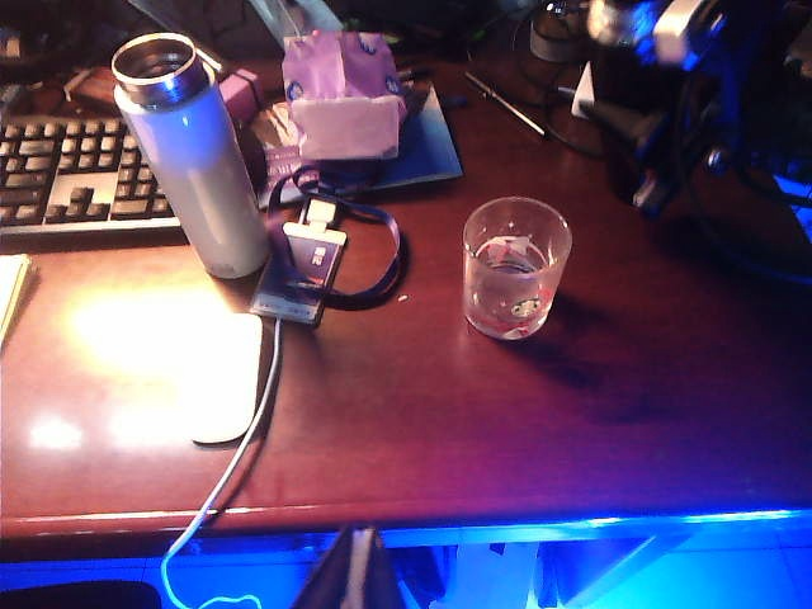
If this image loads line by line from the bottom up, which of the cup or the white bottle at pixel (168, 94) appears on screen first? Answer: The cup
In a left-to-right mirrored copy of this picture, which half holds the keyboard at pixel (74, 174): left or right? Answer: Right
From the camera's view, to catch the cup before it topples sideways into the white bottle at pixel (168, 94), put the support on its right or left side? Answer: Left
If the keyboard at pixel (74, 174) were dragged vertically to the bottom of the photo, would the bottom-left quarter contain it? Answer: Yes
To carry something from the cup over to the white bottle at pixel (168, 94), which direction in the camera image does the arm travel, left or right? Answer: Left
In a Cartesian frame with y pointing up over the image, would subtracting the y of the white bottle at pixel (168, 94) from the y of the cup give a positive or negative number? Answer: Negative
